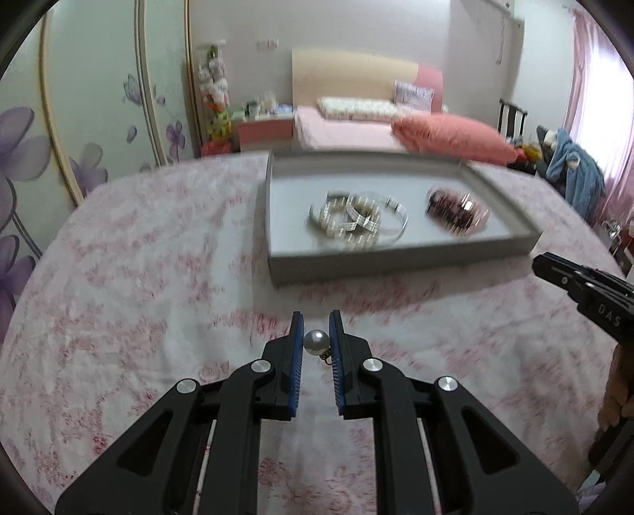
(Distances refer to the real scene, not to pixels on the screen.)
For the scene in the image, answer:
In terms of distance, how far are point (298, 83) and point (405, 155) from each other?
193.4cm

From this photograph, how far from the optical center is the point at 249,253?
0.723ft

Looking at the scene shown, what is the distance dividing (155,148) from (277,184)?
1.407 m

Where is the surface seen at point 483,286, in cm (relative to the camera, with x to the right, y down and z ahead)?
(16.2, 2.8, 19.7)

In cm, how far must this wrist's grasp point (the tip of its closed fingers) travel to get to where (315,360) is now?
3.9

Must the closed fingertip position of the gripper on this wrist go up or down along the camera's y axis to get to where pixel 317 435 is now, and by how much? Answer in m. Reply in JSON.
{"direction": "down", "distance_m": 0.070}

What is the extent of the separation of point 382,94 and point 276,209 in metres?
2.238

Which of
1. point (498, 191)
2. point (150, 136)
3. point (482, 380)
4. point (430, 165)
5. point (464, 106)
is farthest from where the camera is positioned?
point (464, 106)

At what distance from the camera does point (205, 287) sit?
19.1 centimetres

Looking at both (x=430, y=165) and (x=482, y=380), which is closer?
(x=482, y=380)

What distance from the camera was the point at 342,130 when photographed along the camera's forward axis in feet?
4.736

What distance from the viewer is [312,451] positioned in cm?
10.8

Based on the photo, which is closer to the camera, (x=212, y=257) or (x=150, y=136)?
(x=212, y=257)

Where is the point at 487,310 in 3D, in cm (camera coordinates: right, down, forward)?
(15.5, 4.8, 17.7)

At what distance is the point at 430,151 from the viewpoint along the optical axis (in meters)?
1.110

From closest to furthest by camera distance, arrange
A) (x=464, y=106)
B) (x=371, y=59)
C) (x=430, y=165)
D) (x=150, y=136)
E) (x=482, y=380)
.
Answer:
1. (x=482, y=380)
2. (x=430, y=165)
3. (x=150, y=136)
4. (x=371, y=59)
5. (x=464, y=106)

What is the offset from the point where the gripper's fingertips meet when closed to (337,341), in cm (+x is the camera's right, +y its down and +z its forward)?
(0.9, -0.1, -3.5)

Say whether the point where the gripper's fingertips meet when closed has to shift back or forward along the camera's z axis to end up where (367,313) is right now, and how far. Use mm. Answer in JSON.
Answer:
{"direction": "forward", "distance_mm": 48}

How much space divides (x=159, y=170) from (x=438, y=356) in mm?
504

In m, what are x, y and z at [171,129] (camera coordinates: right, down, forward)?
(-1.023, -0.905, 1.336)

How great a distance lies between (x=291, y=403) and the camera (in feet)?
0.218

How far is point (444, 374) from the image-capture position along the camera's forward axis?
14.0 cm

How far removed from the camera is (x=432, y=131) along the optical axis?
1.037 m

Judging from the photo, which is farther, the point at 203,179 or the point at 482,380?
the point at 203,179

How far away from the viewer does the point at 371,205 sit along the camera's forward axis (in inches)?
9.85

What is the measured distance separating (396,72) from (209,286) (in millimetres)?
2437

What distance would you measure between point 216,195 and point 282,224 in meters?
0.117
